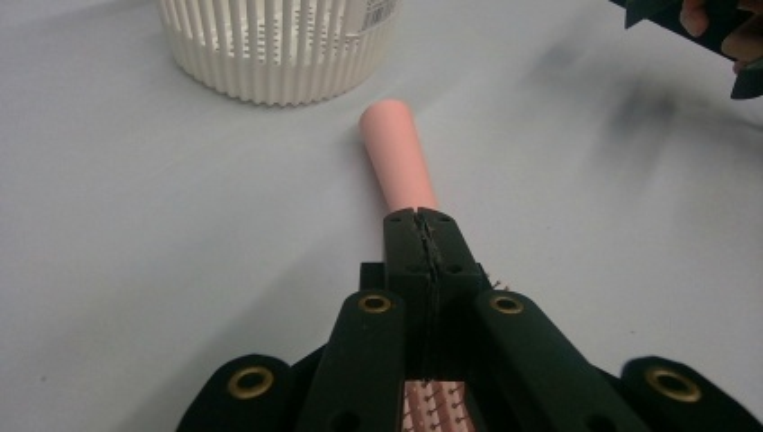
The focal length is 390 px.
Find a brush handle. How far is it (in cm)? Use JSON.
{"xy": [387, 128], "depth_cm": 20.4}
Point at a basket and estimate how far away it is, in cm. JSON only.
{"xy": [276, 51], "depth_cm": 19.8}
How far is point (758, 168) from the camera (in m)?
0.32
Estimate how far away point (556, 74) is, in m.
0.33
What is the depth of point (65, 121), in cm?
19.5
